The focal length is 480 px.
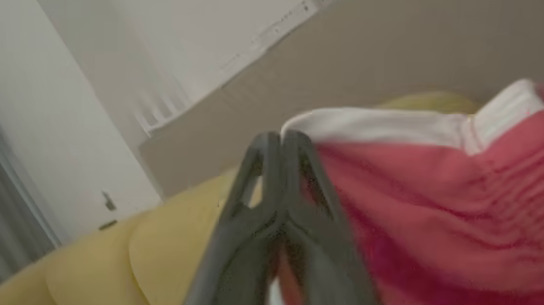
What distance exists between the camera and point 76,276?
197.7cm

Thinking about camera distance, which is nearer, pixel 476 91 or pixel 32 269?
pixel 476 91

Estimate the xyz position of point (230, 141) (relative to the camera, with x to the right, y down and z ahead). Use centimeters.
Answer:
(-12.1, -3.3, 138.6)

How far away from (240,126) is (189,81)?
618 mm

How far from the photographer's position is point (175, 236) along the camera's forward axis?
121.6 centimetres

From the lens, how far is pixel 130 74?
1901 millimetres

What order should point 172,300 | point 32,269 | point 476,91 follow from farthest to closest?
point 32,269, point 172,300, point 476,91

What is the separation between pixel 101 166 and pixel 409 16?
1.653 metres

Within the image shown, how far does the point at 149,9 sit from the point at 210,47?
1.148 ft

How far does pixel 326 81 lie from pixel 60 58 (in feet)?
4.239

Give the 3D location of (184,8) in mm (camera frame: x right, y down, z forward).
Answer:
(-311, -517, 1656)

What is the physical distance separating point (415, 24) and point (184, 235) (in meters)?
0.719

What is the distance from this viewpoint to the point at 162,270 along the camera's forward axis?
133.8cm

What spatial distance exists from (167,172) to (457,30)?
122.6cm

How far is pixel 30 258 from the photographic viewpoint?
3357 mm

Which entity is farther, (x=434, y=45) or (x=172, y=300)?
(x=172, y=300)

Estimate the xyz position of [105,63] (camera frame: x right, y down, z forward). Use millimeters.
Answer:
(-658, -355, 1855)

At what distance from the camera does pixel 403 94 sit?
0.911 meters

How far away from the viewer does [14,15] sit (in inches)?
78.19

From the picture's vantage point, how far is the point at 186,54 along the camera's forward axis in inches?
69.84

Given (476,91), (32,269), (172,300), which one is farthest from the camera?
(32,269)

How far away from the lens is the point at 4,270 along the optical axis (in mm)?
3241
